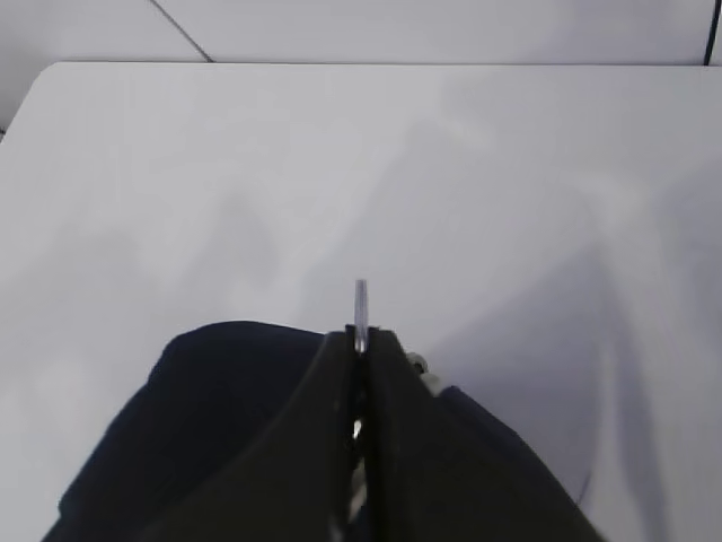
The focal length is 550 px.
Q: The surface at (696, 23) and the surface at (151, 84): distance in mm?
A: ~459 millimeters
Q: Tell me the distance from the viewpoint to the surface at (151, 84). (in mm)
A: ~546 millimeters
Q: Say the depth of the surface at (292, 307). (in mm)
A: ~386 millimeters
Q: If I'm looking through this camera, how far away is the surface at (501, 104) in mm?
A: ~377 millimeters
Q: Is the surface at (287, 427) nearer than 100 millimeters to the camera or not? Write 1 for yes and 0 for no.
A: 1
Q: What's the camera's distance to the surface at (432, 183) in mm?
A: ~377 millimeters
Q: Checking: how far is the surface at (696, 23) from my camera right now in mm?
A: ~315 millimeters
